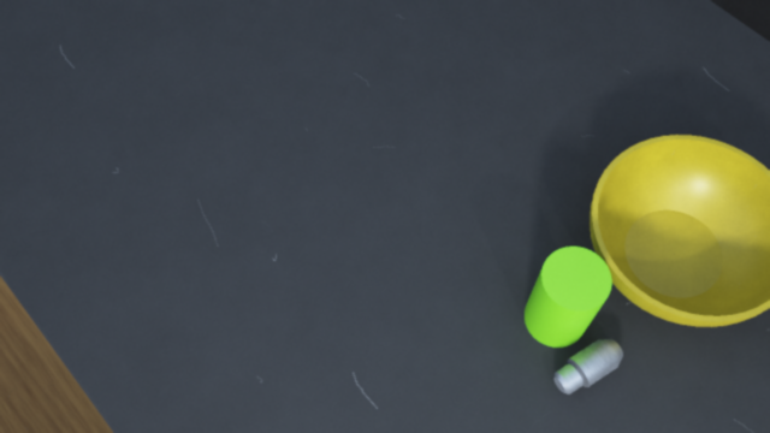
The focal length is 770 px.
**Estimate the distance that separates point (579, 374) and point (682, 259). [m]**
0.11

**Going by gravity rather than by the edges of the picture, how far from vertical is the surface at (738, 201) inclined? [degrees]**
38

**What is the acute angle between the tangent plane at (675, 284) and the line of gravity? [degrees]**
90

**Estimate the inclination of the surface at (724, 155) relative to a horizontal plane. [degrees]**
83

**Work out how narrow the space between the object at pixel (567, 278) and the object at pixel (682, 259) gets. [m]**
0.01

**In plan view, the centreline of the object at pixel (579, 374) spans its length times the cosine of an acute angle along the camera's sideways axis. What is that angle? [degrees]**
32

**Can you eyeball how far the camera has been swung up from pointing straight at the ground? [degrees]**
27

